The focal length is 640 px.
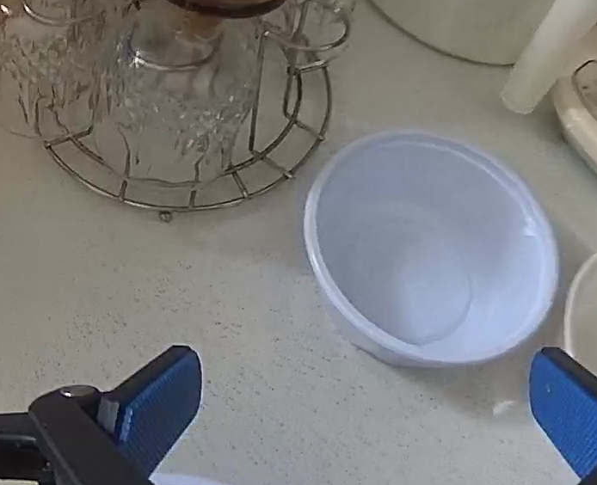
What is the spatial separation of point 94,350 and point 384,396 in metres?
0.132

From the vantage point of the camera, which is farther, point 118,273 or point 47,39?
point 118,273

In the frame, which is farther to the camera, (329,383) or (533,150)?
(533,150)

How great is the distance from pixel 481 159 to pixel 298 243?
0.100 metres

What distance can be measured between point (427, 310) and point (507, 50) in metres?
0.188

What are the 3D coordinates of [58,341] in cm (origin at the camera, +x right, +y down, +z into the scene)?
(-10.8, 4.5, 27.3)

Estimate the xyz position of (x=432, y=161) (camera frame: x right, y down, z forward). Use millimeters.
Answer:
(65, -40, 311)

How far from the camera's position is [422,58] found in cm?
40.0

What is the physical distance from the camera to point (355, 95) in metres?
0.373

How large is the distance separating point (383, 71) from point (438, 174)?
0.339ft

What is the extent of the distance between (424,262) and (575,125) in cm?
13.2

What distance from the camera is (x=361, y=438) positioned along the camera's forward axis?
27.6 centimetres

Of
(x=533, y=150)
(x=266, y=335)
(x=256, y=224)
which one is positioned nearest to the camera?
(x=266, y=335)

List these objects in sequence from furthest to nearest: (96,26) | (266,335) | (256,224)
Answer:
(256,224) → (266,335) → (96,26)

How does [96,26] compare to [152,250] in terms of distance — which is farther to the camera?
[152,250]

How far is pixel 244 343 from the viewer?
11.36 inches

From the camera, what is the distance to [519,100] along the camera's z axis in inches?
14.06

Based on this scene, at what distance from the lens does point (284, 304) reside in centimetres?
30.1

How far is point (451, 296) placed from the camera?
0.316 m

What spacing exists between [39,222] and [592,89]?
1.081 feet

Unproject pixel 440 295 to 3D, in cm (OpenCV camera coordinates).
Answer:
(7.0, 2.7, 31.6)

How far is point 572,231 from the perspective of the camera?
35.4 cm

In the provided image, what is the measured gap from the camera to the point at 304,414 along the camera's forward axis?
10.90 inches
